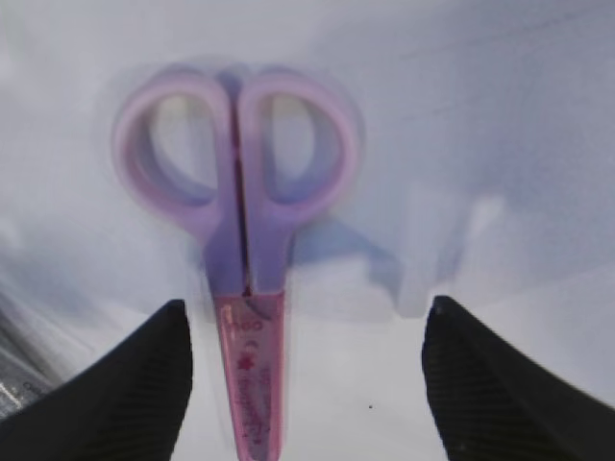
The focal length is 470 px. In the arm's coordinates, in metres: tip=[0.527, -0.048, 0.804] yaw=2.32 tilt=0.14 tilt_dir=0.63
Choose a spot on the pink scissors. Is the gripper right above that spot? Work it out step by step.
Pink scissors: pixel (242, 250)
Spot straight below the gripper: (305, 291)
Offset right in the image ≈ -0.015 m
Offset up in the image ≈ 0.017 m
Image right, in the arm's axes = (cos(yaw), sin(yaw)) = (cos(2.32), sin(2.32)) = (-0.681, 0.732)
Image up, in the arm's axes = (-sin(yaw), cos(yaw)) = (-0.732, -0.681)
Move = offset right · image right + offset up · image up = -0.015 · (-0.681, 0.732) + 0.017 · (-0.732, -0.681) = (-0.002, -0.023) m
Goal = tip + move = (0.527, -0.048) + (-0.002, -0.023) = (0.525, -0.071) m
Length of the move = √((-0.002)² + (-0.023)²) = 0.023 m
Lined up (within 0.02 m)? 0.023 ≥ 0.02, so no
